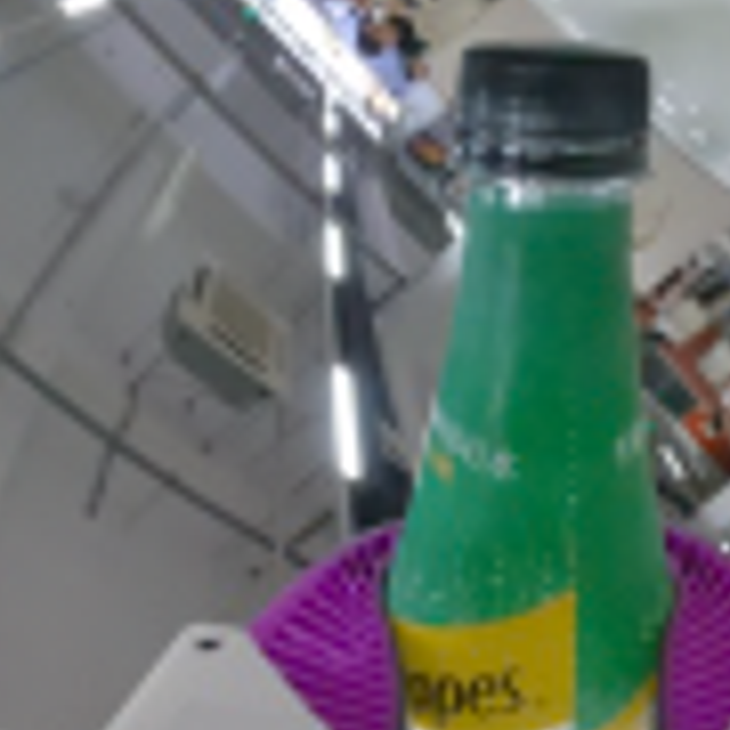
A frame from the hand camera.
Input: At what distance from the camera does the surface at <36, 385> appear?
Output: Around 3.81 m
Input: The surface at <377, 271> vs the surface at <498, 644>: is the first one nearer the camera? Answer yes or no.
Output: No
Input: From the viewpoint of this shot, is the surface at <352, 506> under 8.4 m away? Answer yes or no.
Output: Yes
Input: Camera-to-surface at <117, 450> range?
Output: Around 4.16 m
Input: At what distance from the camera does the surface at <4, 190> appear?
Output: Around 4.28 m
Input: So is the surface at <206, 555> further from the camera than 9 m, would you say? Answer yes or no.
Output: No
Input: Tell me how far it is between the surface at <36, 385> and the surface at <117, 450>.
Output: Around 0.64 m
